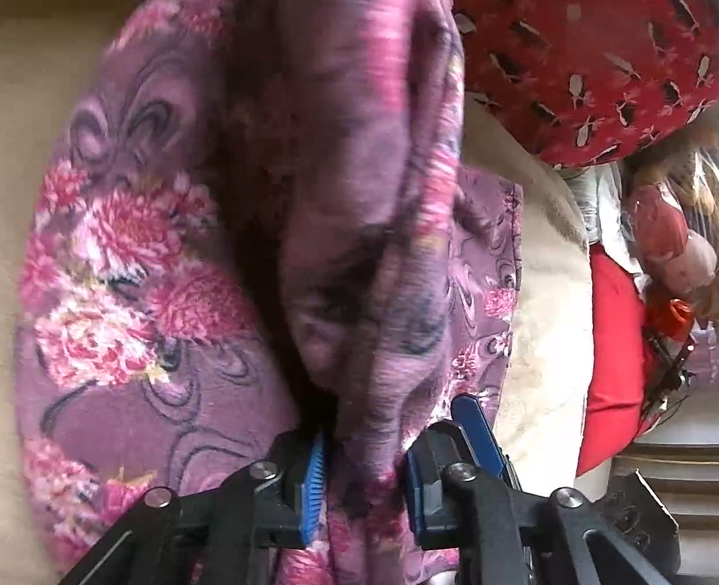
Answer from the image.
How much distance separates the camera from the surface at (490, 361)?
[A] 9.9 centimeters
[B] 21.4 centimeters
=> [B] 21.4 centimeters
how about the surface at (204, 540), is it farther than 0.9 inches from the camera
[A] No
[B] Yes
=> [B] Yes
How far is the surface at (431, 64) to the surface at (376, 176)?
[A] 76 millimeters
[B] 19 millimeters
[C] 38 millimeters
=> [C] 38 millimeters
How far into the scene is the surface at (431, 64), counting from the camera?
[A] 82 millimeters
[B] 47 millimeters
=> [A] 82 millimeters
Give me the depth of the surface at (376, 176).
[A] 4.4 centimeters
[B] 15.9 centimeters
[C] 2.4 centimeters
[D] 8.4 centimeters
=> [D] 8.4 centimeters
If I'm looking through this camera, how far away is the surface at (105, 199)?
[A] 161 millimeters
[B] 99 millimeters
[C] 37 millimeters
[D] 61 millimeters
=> [B] 99 millimeters
